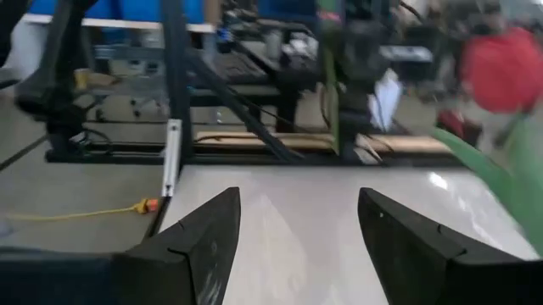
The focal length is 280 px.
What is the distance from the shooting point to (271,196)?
1.739 ft

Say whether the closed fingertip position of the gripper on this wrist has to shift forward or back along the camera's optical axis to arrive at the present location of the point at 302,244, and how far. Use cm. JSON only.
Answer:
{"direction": "forward", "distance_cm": 31.6}

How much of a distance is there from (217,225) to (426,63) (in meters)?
0.304

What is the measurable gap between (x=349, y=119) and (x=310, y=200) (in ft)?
0.630

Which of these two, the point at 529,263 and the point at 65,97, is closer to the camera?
the point at 529,263

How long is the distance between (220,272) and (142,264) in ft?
0.136

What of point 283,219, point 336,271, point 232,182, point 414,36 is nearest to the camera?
point 414,36

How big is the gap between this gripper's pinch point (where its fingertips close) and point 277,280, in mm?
298

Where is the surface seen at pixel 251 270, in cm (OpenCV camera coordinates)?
(-3.3, 16.1, 37.6)

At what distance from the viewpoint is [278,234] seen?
442 millimetres

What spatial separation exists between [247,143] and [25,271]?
65.2 cm

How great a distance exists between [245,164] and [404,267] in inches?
22.05

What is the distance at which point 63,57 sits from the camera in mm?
502

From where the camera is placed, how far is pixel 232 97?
535mm

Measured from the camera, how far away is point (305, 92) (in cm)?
95.7

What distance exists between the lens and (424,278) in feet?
0.215

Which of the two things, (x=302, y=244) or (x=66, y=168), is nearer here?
(x=302, y=244)

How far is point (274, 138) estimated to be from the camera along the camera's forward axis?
1.981 feet

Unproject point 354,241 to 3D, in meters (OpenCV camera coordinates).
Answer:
(0.126, 0.142, 0.438)

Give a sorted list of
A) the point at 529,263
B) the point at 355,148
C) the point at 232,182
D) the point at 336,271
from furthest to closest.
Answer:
the point at 355,148, the point at 232,182, the point at 336,271, the point at 529,263

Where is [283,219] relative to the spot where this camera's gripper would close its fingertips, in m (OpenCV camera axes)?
(0.004, 0.096, 0.365)

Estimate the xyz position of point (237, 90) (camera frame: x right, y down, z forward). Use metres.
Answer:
(-0.134, -0.223, 0.962)

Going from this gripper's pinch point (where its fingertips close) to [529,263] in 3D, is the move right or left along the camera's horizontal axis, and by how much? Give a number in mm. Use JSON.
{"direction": "right", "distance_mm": 28}

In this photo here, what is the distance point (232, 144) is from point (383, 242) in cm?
60.9

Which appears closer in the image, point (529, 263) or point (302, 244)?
point (529, 263)

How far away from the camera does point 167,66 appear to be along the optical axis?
496 millimetres

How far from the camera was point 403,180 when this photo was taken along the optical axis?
0.611 meters
